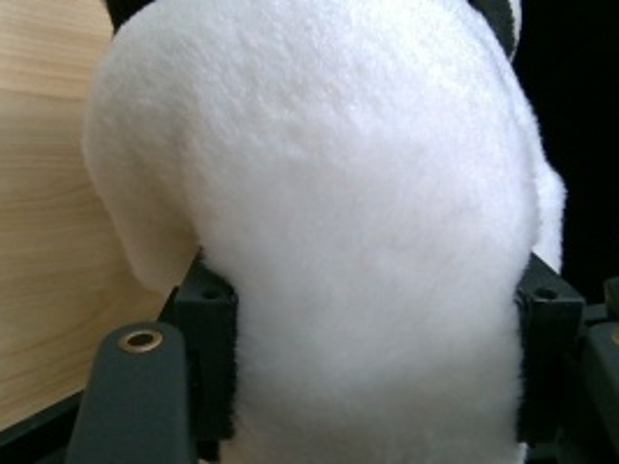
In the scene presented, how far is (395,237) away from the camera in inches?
3.01

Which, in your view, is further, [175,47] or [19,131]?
[19,131]

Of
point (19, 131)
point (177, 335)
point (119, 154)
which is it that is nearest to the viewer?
point (177, 335)

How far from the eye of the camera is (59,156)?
23.2 centimetres

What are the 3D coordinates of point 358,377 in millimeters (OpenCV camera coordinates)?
(7, 22, 76)

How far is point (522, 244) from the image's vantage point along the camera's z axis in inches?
3.15

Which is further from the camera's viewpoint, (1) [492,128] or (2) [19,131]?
(2) [19,131]

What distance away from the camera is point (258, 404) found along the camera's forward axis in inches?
3.08

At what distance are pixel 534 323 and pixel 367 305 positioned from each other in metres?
0.025

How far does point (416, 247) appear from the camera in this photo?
0.076 metres

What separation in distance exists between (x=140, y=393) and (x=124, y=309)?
16.2cm

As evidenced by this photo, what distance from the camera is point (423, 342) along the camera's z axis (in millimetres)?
76

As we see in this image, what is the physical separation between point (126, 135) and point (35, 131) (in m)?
0.171

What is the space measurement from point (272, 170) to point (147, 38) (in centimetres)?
3.4

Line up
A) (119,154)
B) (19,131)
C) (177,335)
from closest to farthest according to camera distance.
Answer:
(177,335) < (119,154) < (19,131)

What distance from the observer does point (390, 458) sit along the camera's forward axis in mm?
77

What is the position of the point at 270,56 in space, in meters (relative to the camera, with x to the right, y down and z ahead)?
(-0.006, -0.027, 0.079)

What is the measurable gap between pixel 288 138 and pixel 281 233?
15 millimetres

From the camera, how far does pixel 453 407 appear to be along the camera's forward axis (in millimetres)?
77

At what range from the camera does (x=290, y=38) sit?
0.079m

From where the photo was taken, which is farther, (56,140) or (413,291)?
(56,140)

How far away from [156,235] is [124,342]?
38 millimetres

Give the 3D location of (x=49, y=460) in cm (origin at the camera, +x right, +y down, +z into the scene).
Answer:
(-3.5, 3.1, 6.6)
